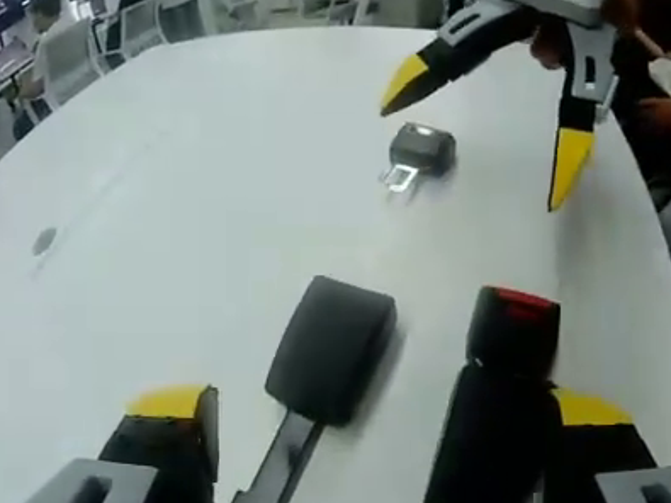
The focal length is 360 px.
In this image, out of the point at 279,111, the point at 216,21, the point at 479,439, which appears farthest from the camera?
the point at 216,21

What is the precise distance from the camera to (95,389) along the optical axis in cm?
20.1

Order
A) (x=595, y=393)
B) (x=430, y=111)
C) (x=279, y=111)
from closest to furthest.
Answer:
(x=595, y=393)
(x=430, y=111)
(x=279, y=111)

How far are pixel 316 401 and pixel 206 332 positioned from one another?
0.326 ft

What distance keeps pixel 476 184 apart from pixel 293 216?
15.9 cm

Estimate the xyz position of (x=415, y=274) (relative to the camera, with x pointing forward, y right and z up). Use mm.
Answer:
(238, 54, -16)

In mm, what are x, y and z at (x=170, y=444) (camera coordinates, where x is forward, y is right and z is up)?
(74, -42, -48)

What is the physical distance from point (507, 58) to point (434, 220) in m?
0.433

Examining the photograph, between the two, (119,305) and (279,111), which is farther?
(279,111)

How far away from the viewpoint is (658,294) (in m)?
0.186

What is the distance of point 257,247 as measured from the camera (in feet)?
0.894

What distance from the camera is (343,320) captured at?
0.189 meters

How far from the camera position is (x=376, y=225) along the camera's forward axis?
0.272 metres

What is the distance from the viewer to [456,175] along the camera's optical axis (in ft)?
0.985

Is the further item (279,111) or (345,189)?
(279,111)

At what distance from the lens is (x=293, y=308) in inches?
9.17

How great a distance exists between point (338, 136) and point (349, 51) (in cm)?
30.3

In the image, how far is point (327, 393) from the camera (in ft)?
0.553

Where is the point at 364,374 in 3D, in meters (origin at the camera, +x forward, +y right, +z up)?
(0.180, 0.014, -0.065)

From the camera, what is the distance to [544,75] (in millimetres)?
443

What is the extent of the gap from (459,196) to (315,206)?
120 mm

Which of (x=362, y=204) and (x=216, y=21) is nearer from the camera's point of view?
(x=362, y=204)

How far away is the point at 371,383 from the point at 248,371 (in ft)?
0.241
